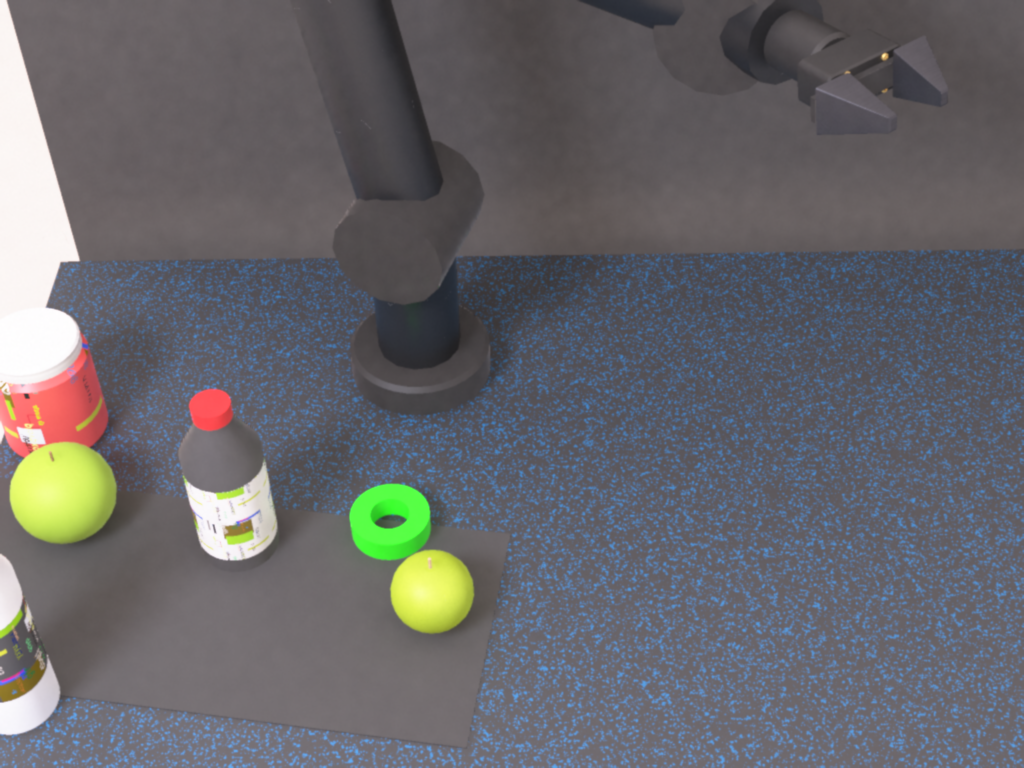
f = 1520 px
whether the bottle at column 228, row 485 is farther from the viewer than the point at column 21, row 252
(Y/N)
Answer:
N
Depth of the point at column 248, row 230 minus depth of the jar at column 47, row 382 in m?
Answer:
About 0.33 metres
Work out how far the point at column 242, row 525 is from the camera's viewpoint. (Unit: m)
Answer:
About 1.18 metres
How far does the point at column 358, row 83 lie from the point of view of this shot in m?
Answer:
About 1.13 metres
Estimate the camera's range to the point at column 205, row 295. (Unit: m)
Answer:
About 1.45 metres
